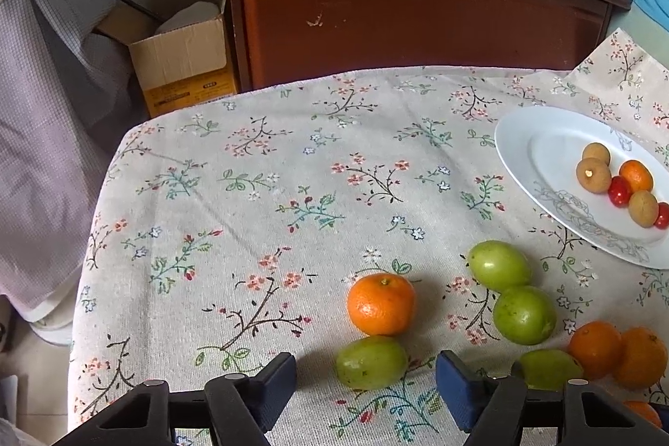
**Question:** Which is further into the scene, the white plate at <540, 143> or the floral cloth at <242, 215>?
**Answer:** The white plate.

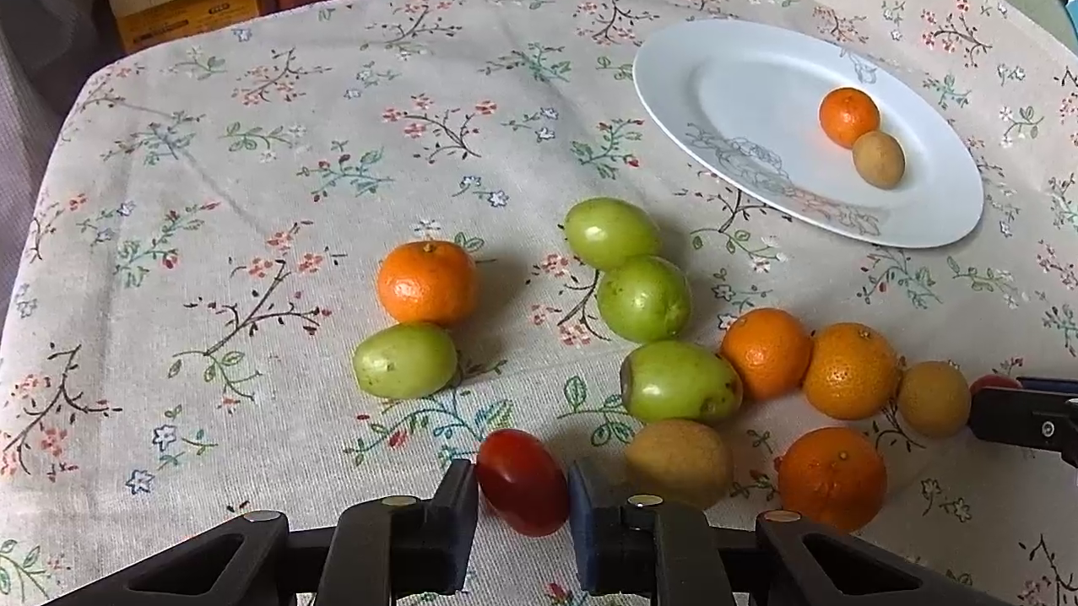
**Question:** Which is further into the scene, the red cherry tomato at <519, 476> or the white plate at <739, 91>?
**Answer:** The white plate.

